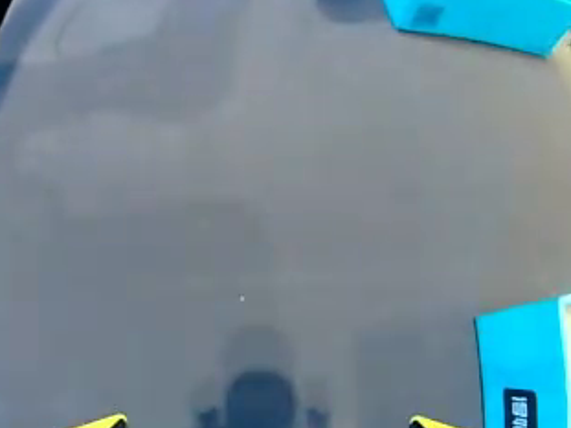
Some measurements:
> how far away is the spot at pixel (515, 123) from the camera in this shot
47.6 cm or so.
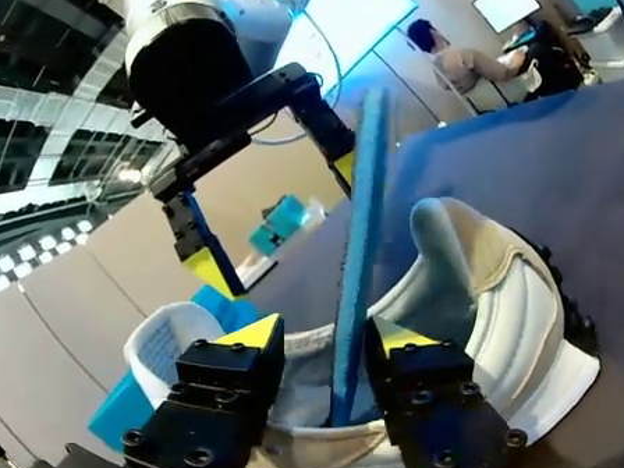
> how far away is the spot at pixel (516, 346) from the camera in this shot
7.9 cm or so.
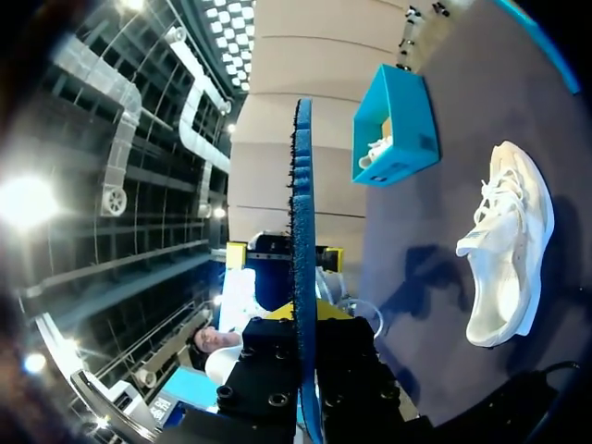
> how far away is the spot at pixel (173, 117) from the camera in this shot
442.7 cm or so.
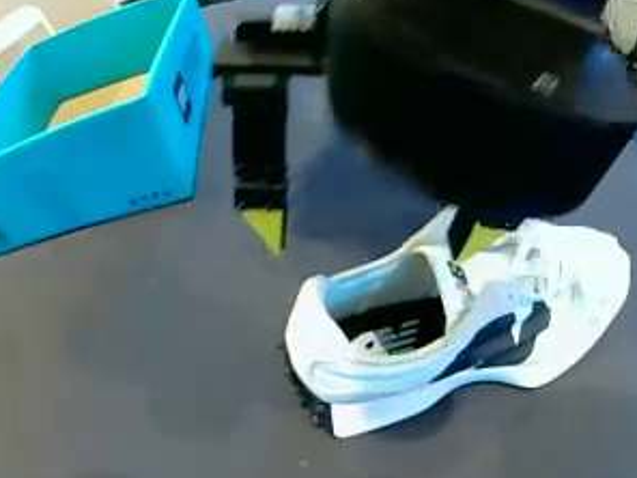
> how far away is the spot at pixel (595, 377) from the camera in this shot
30.7 cm or so.
